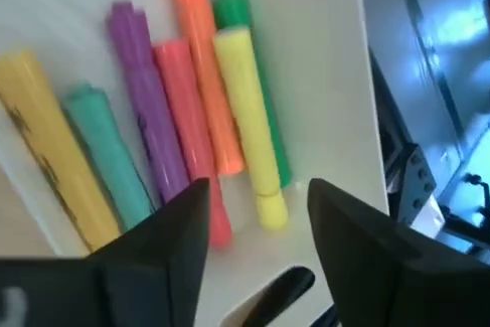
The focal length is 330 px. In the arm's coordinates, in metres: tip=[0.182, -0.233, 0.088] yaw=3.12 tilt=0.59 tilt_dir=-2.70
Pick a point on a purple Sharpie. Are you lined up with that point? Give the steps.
Purple Sharpie: at (128, 30)
Going straight down, the gripper lands at: (183, 170)
Offset right in the picture: about -0.024 m
Offset up in the picture: about 0.066 m
Picture right, in the arm's axes = (cos(yaw), sin(yaw)) = (cos(3.12), sin(3.12)) = (-1.000, 0.022)
Picture up, in the arm's axes = (-sin(yaw), cos(yaw)) = (-0.022, -1.000)
Move = offset right * picture right + offset up * picture up = -0.024 * (-1.000, 0.022) + 0.066 * (-0.022, -1.000) = (0.023, -0.067) m
Goal = tip + move = (0.182, -0.233) + (0.023, -0.067) = (0.205, -0.300) m
Length of the move = sqrt(0.023^2 + (-0.067)^2) = 0.071 m
Lined up (within 0.02 m)? 0.071 >= 0.02, so no
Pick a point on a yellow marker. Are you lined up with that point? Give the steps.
Yellow marker: at (233, 44)
Going straight down, the gripper lands at: (183, 170)
Offset right in the picture: about 0.023 m
Offset up in the picture: about 0.063 m
Picture right, in the arm's axes = (cos(yaw), sin(yaw)) = (cos(3.12), sin(3.12)) = (-1.000, 0.022)
Picture up, in the arm's axes = (-sin(yaw), cos(yaw)) = (-0.022, -1.000)
Move = offset right * picture right + offset up * picture up = 0.023 * (-1.000, 0.022) + 0.063 * (-0.022, -1.000) = (-0.024, -0.062) m
Goal = tip + move = (0.182, -0.233) + (-0.024, -0.062) = (0.158, -0.295) m
Length of the move = sqrt((-0.024)^2 + (-0.062)^2) = 0.066 m
Lined up (within 0.02 m)? 0.066 >= 0.02, so no
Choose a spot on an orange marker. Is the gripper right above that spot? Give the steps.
Orange marker: at (195, 6)
Going straight down, the gripper lands at: (183, 170)
Offset right in the picture: about 0.007 m
Offset up in the picture: about 0.080 m
Picture right, in the arm's axes = (cos(yaw), sin(yaw)) = (cos(3.12), sin(3.12)) = (-1.000, 0.022)
Picture up, in the arm's axes = (-sin(yaw), cos(yaw)) = (-0.022, -1.000)
Move = offset right * picture right + offset up * picture up = 0.007 * (-1.000, 0.022) + 0.080 * (-0.022, -1.000) = (-0.009, -0.080) m
Goal = tip + move = (0.182, -0.233) + (-0.009, -0.080) = (0.173, -0.313) m
Length of the move = sqrt((-0.009)^2 + (-0.080)^2) = 0.081 m
Lined up (within 0.02 m)? 0.081 >= 0.02, so no
